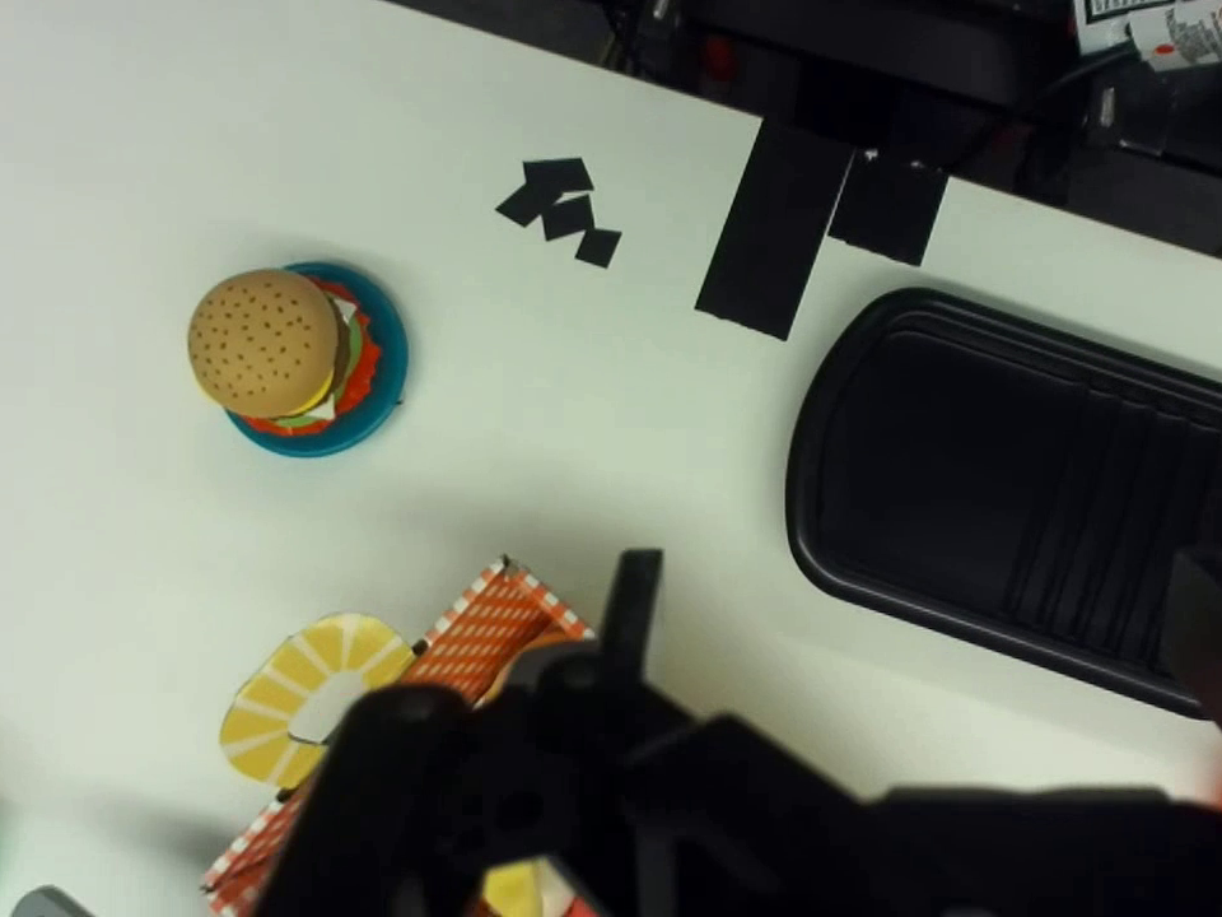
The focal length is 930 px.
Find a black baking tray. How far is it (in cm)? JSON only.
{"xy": [956, 471], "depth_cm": 46.8}
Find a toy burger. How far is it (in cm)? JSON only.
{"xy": [262, 340], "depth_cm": 41.9}
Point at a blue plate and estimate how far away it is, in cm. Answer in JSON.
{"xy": [385, 382], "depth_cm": 47.3}
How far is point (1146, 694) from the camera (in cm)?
43.2
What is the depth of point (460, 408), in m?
0.482
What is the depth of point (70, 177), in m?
0.495
